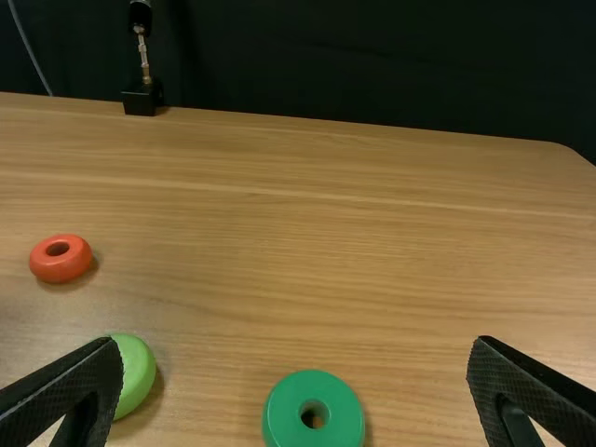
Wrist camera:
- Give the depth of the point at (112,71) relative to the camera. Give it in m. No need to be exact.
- About 0.66 m.
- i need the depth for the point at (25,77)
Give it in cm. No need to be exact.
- Roughly 63 cm from the viewpoint.
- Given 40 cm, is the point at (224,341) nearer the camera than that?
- yes
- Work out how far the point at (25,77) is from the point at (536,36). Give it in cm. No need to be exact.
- About 87 cm.
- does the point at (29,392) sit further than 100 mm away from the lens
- no
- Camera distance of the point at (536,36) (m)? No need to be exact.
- That's 0.58 m.
